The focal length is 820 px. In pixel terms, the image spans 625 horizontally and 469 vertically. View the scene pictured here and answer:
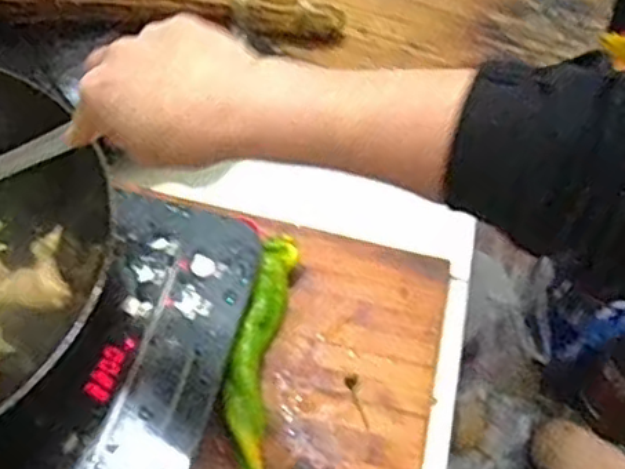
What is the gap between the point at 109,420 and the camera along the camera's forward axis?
22.38 inches

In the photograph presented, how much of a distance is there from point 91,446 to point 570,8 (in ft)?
2.03

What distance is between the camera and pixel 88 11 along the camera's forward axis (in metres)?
0.74

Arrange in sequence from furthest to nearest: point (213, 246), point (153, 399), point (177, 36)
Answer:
point (213, 246) → point (153, 399) → point (177, 36)

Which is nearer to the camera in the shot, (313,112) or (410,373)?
(313,112)

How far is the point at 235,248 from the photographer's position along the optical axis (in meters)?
0.65

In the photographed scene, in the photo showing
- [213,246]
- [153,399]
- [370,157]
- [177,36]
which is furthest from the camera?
[213,246]

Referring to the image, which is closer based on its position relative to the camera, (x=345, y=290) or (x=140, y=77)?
(x=140, y=77)

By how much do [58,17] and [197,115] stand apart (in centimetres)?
42.1

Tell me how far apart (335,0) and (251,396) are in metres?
0.41

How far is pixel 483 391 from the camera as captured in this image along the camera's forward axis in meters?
1.44

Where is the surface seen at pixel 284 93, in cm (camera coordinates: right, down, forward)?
(-1.3, -6.7, 38.7)

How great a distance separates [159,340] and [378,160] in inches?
11.26

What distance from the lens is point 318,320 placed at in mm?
679

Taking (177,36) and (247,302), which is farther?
(247,302)

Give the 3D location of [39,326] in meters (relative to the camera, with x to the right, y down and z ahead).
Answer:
(-0.190, 0.063, 0.586)

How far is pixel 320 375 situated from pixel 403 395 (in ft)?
0.21

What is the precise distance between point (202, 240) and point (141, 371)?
0.11m

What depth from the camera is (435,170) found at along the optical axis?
14.62 inches

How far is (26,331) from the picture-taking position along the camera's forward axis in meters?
0.58

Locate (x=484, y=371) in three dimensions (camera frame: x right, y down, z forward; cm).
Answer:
(29.9, 23.6, 144.5)

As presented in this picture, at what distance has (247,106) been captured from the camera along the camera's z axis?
38.8 centimetres

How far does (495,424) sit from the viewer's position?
4.751ft
